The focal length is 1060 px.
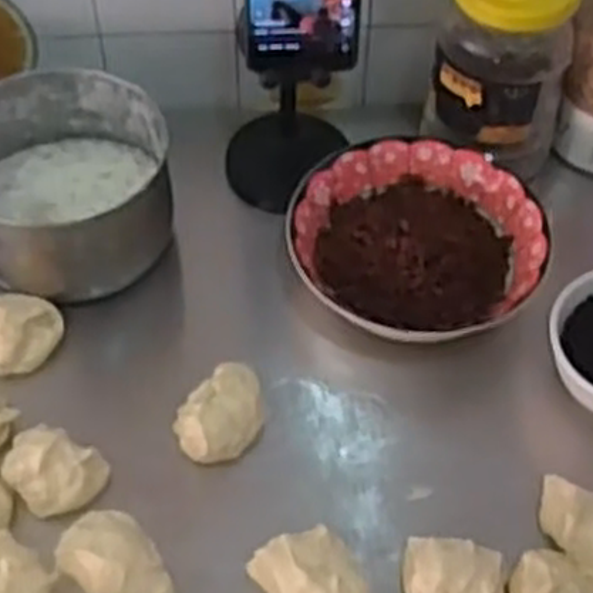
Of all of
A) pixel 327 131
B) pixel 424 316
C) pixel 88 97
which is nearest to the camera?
pixel 424 316

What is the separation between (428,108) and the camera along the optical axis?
32.48 inches

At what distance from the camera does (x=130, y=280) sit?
74.7 cm

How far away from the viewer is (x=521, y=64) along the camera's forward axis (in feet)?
2.38

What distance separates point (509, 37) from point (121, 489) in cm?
40.0

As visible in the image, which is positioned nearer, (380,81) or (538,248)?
(538,248)

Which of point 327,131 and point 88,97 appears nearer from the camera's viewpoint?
point 88,97

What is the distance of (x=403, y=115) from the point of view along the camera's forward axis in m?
0.93

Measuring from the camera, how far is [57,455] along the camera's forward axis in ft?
2.08

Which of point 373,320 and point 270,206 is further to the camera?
point 270,206

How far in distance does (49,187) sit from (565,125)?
39.8cm

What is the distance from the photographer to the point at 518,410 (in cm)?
74.5

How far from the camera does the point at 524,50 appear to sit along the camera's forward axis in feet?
2.38

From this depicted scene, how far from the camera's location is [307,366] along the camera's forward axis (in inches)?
31.50

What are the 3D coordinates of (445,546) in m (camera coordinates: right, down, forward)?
(0.087, 0.147, 0.610)

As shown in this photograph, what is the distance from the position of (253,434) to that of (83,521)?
12.2cm

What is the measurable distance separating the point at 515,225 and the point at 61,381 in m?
0.34

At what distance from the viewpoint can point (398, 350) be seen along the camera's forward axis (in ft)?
2.60

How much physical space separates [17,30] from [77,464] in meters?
0.35

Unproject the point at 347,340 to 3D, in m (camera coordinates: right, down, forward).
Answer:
(0.039, 0.033, 0.799)

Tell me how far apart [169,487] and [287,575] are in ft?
0.41

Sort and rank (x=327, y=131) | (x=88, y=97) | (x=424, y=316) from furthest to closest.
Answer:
1. (x=327, y=131)
2. (x=88, y=97)
3. (x=424, y=316)

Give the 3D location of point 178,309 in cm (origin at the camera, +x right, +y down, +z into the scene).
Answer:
(-9.2, 1.0, 82.8)
